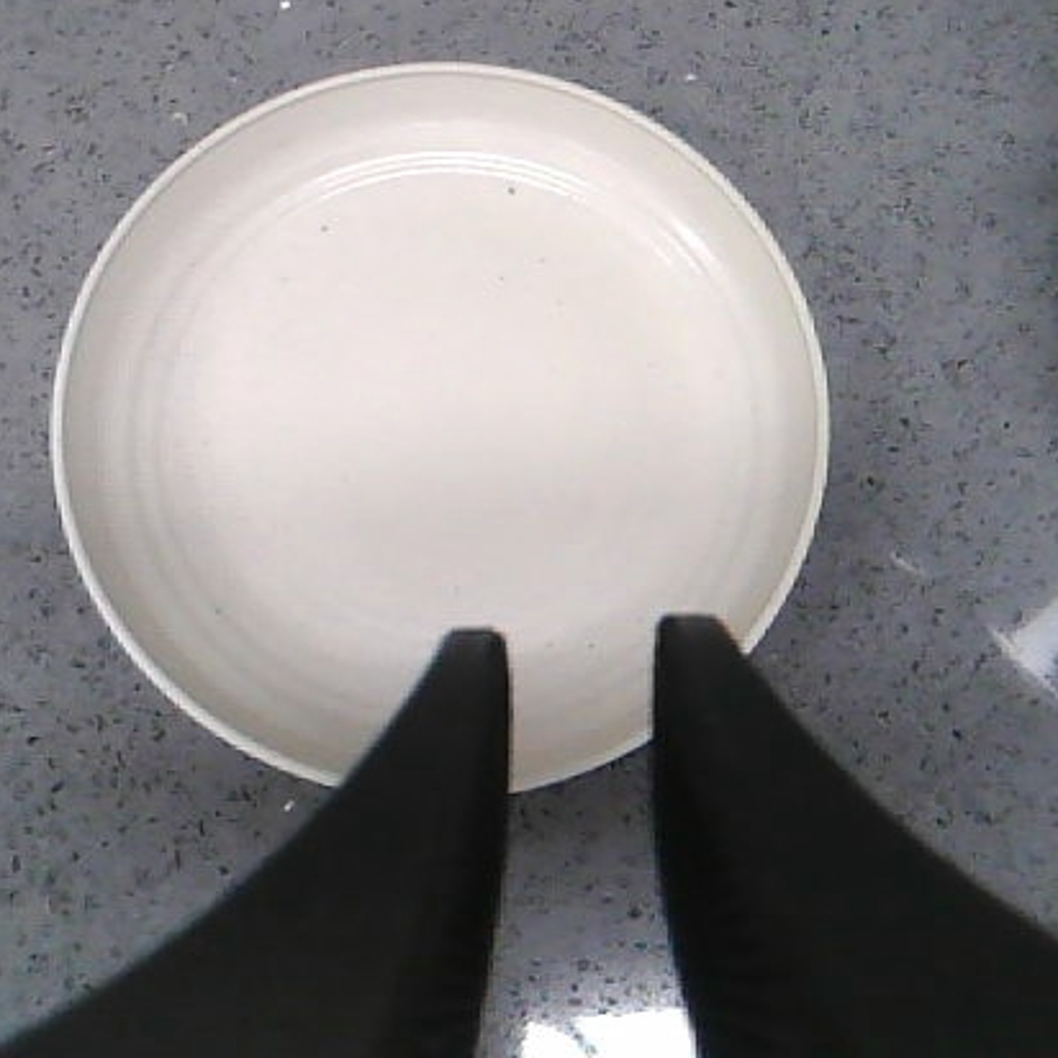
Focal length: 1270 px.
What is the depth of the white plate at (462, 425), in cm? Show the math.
Real span ~ 19.6 cm
Opposite edges: (54, 414), (824, 435)
Span in the image = sqrt((824 - 54)**2 + (435 - 414)**2) = 770 px
Depth = focal length * real span / span in the image = 1270 * 19.6 / 770 = 32.3 cm
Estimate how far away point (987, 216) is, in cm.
39.3
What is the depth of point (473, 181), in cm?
37.0
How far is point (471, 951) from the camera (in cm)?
8.3
